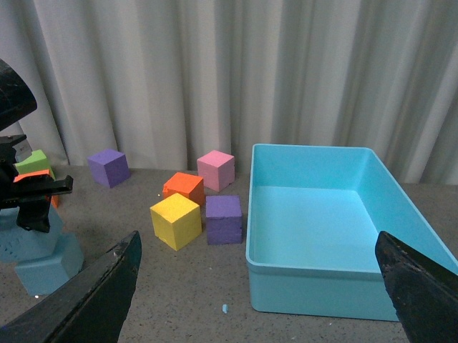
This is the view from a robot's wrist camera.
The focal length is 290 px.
Is the yellow block at <175, 216> left or right of the robot hand?
left

what sideways move puts the gripper in line with the smooth blue block at <41, 275> (millimeters)?
left 261 mm

Is the separation between the purple block at <223, 211> and the tool tip below 700 mm? Answer yes or no.
yes

find the forward offset of the yellow block at <175, 216> from the fingertips along the approach axis
(in millimeters)
roughly 282 mm

How far does the TCP still need to travel forward to reach the level of the smooth blue block at <41, 275> (millimeters)?
roughly 184 mm

